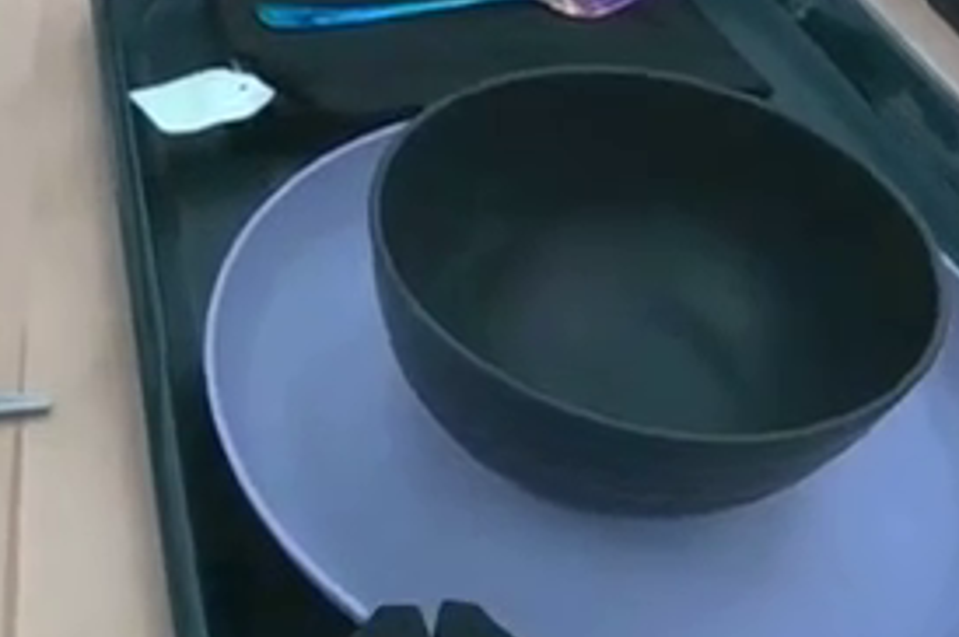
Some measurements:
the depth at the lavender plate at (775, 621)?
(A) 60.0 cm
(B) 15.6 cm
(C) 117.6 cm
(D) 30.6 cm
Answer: D
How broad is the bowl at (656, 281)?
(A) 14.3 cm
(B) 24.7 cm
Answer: A
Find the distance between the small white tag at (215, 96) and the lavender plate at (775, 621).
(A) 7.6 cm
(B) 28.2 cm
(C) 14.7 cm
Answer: B
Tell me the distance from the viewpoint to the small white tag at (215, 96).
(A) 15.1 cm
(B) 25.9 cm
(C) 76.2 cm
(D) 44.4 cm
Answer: D
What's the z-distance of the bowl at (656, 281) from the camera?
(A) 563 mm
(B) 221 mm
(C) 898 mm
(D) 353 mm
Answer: D
